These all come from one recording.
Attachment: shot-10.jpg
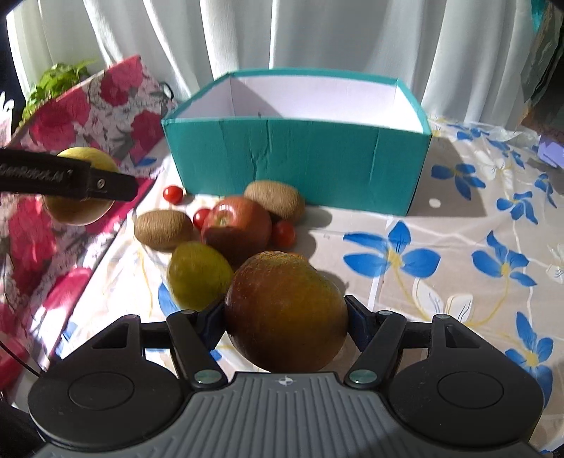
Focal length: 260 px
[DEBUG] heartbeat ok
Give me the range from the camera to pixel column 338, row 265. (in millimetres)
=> 252 mm
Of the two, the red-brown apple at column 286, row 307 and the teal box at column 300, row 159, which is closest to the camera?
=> The red-brown apple
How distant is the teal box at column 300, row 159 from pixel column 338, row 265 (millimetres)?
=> 112 mm
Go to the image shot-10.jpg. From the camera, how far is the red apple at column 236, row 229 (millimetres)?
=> 225 mm
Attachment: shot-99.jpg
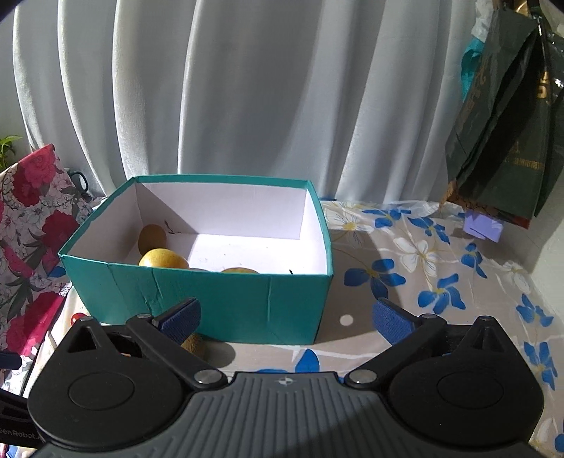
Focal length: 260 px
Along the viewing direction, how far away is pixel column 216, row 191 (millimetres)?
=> 389 mm
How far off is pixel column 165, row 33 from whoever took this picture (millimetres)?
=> 327 mm
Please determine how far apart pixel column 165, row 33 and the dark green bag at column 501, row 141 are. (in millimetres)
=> 587 mm
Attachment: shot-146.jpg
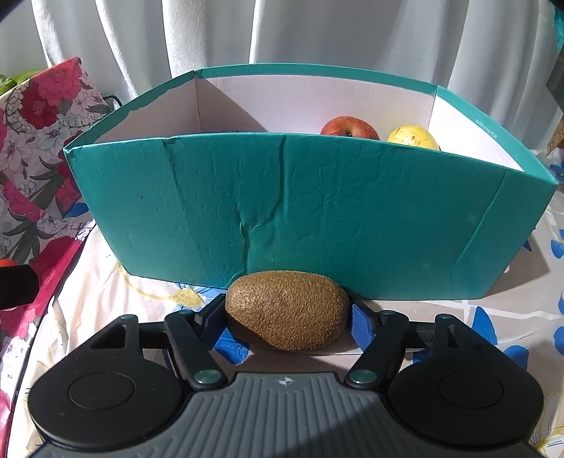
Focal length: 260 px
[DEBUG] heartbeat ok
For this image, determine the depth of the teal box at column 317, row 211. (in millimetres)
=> 115 mm
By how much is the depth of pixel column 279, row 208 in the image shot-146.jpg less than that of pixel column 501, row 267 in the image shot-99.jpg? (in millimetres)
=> 301 mm
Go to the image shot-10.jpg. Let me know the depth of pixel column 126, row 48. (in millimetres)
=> 442 mm
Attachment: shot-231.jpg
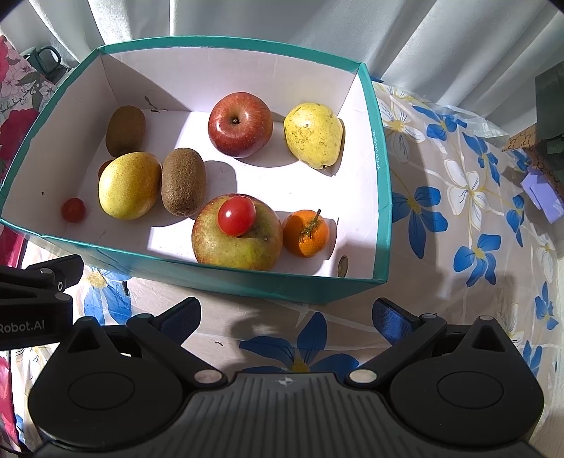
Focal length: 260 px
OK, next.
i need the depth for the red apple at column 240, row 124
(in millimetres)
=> 226 mm
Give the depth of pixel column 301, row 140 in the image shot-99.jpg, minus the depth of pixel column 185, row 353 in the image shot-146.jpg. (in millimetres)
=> 437 mm
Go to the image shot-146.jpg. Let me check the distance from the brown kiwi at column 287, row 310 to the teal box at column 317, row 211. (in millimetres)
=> 48 mm
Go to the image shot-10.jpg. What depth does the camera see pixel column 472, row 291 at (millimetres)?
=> 217 mm
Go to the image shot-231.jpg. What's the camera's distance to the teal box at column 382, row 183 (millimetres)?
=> 159 mm
